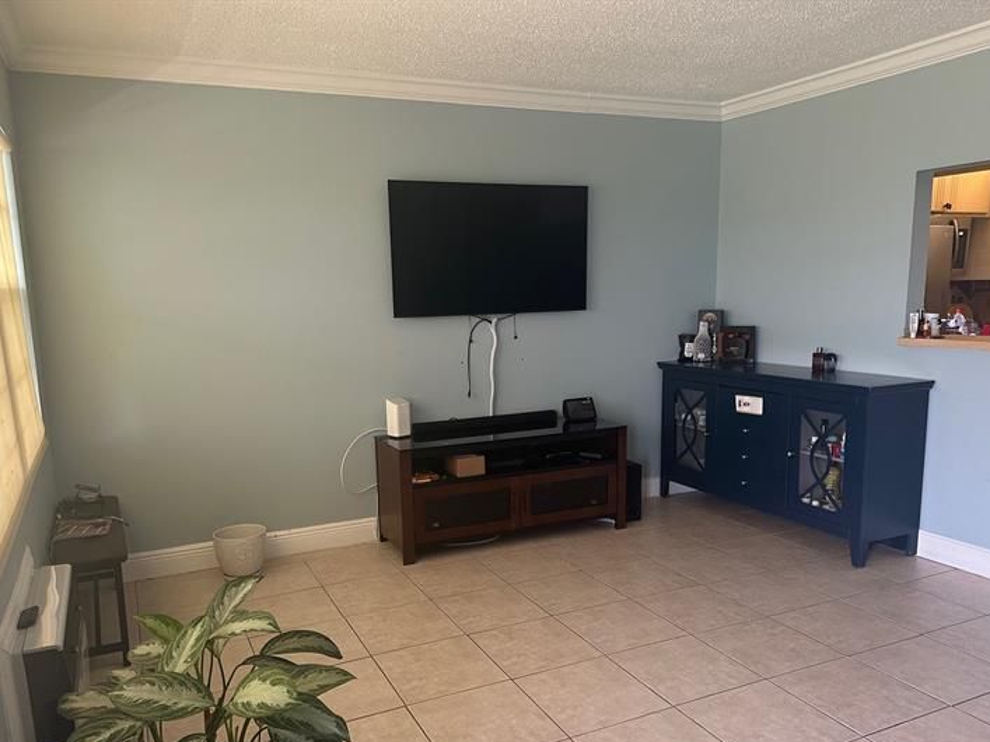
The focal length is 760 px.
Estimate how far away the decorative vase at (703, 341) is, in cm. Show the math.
Edges: (703, 320), (702, 362)
Real span ≈ 25.8 cm
Span in pixels = sqrt((703 - 702)^2 + (362 - 320)^2) = 42 px
Depth = focal length * real span / span in pixels = 760 * 25.8 / 42 = 466.9 cm
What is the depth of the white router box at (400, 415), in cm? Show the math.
Edges: (398, 397), (398, 438)
Real span ≈ 21.1 cm
Span in pixels = 438 - 397 = 41 px
Depth = focal length * real span / span in pixels = 760 * 21.1 / 41 = 391.1 cm
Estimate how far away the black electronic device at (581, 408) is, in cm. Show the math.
Edges: (561, 411), (597, 411)
Real span ≈ 20.4 cm
Span in pixels = 597 - 561 = 36 px
Depth = focal length * real span / span in pixels = 760 * 20.4 / 36 = 430.7 cm
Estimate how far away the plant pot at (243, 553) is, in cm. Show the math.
Edges: (240, 523), (240, 577)
Real span ≈ 25.8 cm
Span in pixels = 577 - 523 = 54 px
Depth = focal length * real span / span in pixels = 760 * 25.8 / 54 = 363.1 cm
